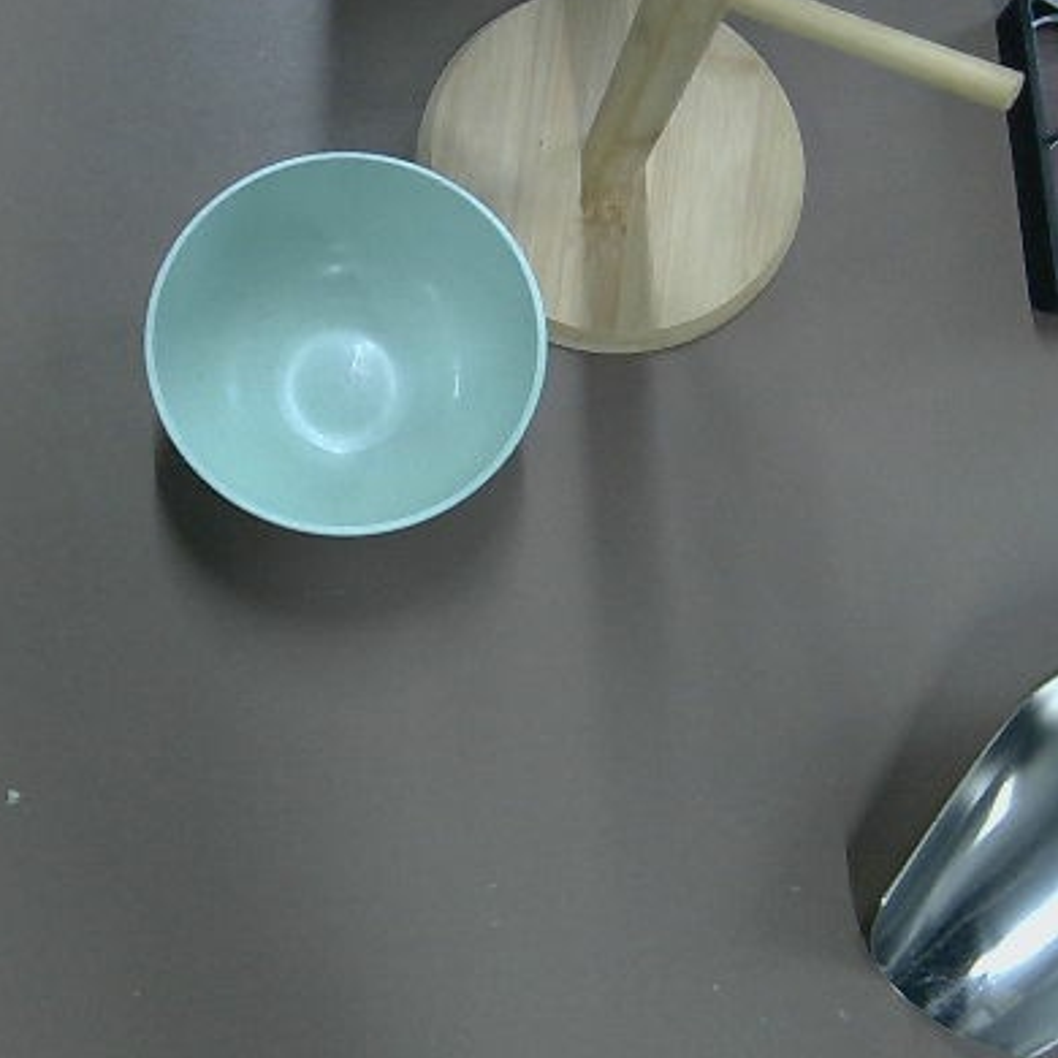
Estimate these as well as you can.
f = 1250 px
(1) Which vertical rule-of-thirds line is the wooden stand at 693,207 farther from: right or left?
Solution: left
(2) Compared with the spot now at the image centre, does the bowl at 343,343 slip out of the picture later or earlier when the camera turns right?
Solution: earlier
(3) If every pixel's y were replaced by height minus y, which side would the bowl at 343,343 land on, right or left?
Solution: left
